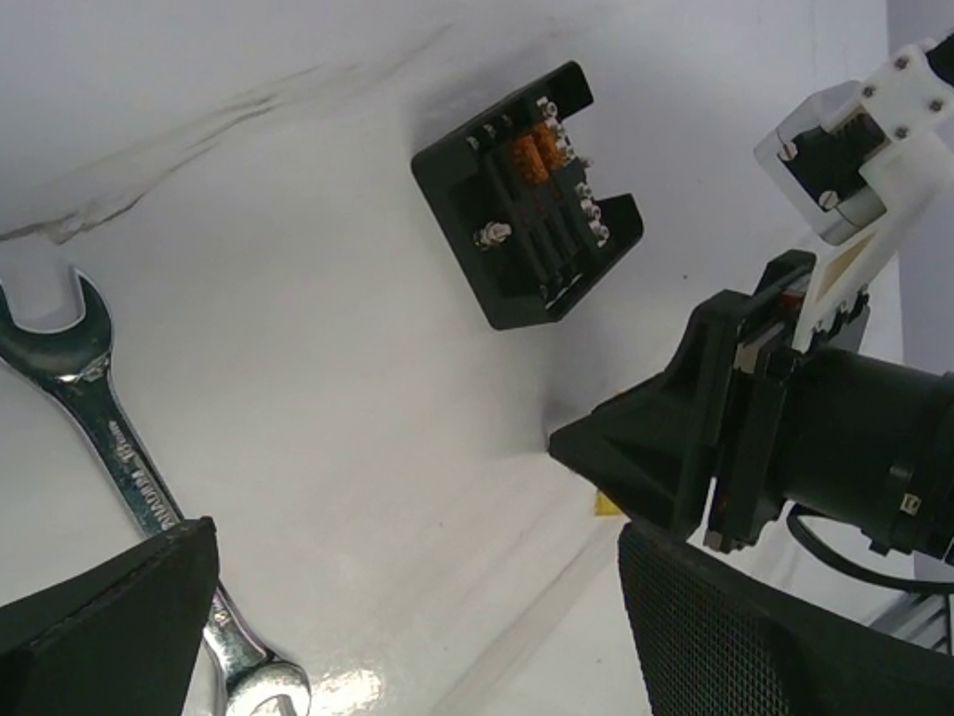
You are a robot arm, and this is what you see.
[INFO] depth reading for the wrench: 20 cm
[INFO] L/R offset to the wrench: left by 10 cm
